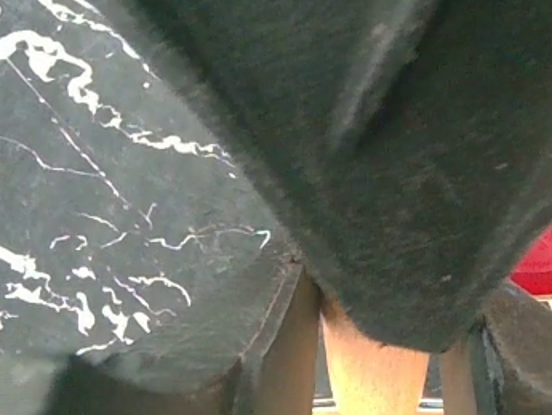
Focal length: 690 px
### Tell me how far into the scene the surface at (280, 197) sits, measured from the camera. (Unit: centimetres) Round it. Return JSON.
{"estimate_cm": 7}

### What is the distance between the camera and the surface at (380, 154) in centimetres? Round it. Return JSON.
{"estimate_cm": 7}

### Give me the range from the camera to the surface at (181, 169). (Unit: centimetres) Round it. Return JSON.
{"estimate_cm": 41}

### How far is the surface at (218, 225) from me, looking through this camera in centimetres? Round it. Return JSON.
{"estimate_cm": 40}

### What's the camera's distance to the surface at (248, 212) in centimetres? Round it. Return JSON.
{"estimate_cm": 39}

